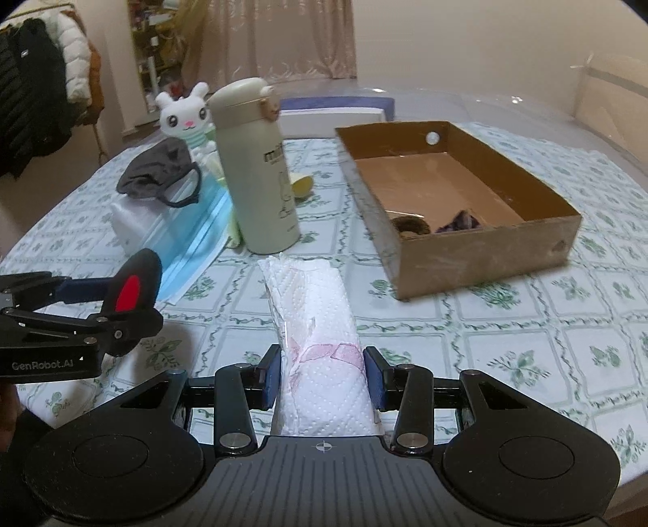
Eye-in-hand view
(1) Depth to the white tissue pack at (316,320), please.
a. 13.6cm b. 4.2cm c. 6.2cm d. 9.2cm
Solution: a.
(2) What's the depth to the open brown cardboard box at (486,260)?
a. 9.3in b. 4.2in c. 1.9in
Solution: a.
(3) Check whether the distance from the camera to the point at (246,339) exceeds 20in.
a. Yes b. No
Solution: b.
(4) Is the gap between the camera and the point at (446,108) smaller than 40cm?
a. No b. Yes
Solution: a.
